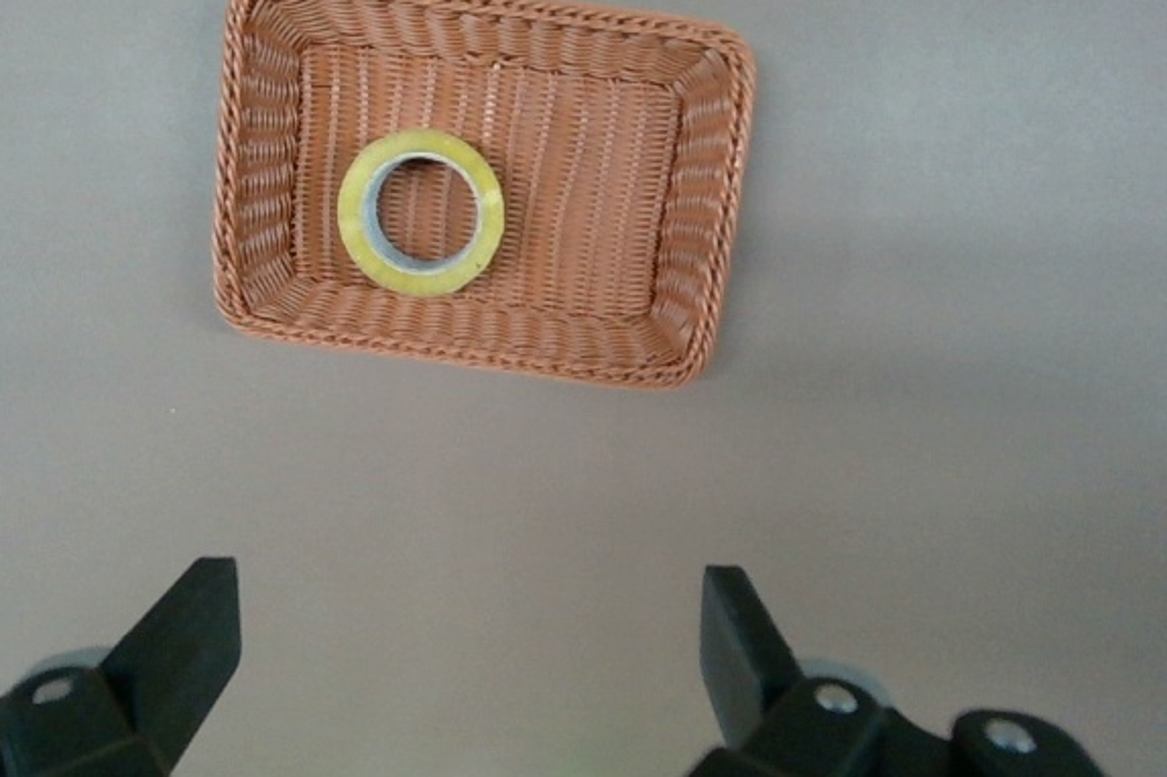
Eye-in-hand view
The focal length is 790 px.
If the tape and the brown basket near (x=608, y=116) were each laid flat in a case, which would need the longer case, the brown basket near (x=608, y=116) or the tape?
the brown basket
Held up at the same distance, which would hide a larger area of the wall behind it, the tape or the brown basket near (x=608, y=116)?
the brown basket
